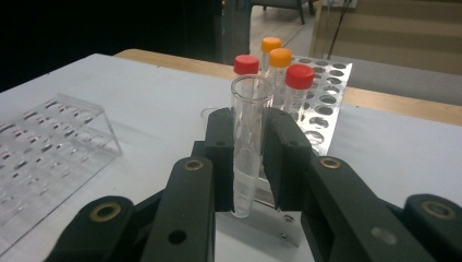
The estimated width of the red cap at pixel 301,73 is 2.0 cm.
